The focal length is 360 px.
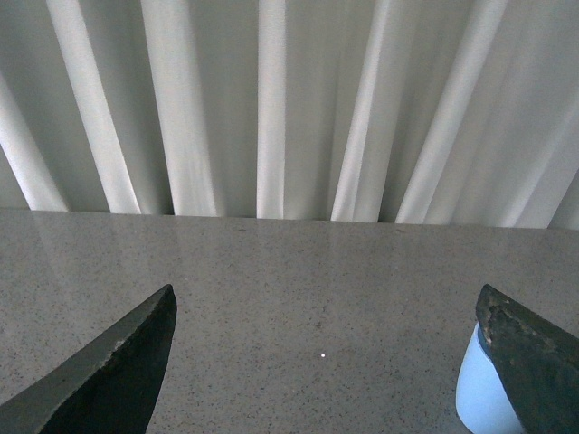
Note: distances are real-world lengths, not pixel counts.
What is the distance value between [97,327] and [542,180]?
71.6cm

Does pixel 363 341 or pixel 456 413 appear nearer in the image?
pixel 456 413

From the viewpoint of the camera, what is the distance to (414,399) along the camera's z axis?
0.377m

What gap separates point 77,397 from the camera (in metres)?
0.061

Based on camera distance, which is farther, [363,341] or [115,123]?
[115,123]

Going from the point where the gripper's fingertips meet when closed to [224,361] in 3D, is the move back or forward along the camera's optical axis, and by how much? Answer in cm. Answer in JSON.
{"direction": "forward", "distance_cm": 30.8}

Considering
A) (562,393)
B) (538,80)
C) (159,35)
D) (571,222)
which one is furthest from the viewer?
(571,222)

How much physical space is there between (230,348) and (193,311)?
81 millimetres

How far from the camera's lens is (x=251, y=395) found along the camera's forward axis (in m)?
0.376

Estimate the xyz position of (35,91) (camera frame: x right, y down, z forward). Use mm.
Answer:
(-408, -211, 577)

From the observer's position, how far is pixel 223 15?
0.502m

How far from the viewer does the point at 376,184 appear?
62.3 centimetres

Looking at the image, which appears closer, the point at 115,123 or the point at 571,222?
the point at 115,123

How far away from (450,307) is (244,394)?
29.6 centimetres

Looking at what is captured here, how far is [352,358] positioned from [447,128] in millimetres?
368

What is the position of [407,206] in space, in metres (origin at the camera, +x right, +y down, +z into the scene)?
(0.214, -0.028, 0.649)

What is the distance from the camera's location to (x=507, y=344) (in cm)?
8.7

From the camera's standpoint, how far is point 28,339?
0.429 metres

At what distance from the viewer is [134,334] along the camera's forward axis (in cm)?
7.7

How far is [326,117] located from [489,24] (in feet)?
0.814

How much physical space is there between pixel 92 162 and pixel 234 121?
0.899ft

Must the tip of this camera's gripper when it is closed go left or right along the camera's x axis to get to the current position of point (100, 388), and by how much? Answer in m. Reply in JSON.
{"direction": "left", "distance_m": 0.044}

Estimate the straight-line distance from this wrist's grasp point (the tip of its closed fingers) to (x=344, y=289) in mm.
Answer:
426

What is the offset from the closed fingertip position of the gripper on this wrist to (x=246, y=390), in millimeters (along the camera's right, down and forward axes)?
(-54, 157, 279)

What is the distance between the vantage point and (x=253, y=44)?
52.4cm

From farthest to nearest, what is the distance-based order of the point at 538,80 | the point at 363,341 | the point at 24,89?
the point at 24,89
the point at 538,80
the point at 363,341

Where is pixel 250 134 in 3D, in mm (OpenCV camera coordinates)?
(-65, -148, 605)
